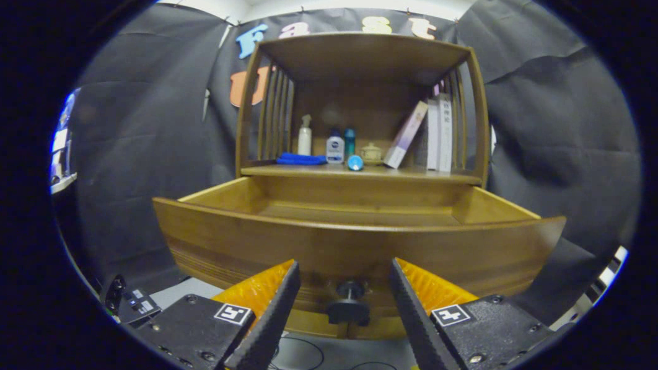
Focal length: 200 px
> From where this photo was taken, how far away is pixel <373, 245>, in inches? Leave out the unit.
6.0
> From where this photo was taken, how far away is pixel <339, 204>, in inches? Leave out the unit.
19.5
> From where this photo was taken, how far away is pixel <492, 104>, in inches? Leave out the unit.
27.6
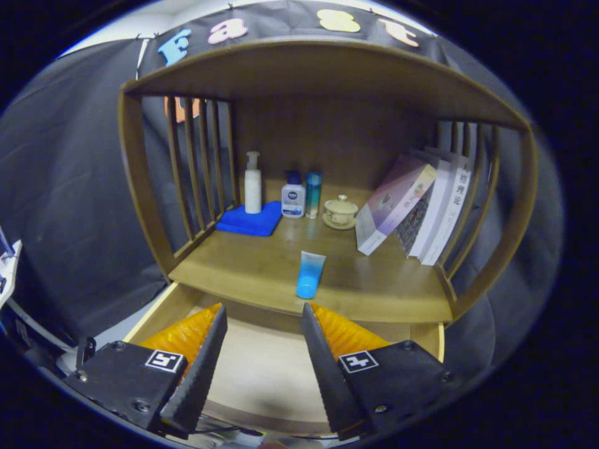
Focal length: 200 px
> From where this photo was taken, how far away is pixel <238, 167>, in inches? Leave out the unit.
20.5
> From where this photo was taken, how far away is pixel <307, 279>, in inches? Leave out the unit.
11.4
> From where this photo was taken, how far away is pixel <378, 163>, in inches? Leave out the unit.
17.9
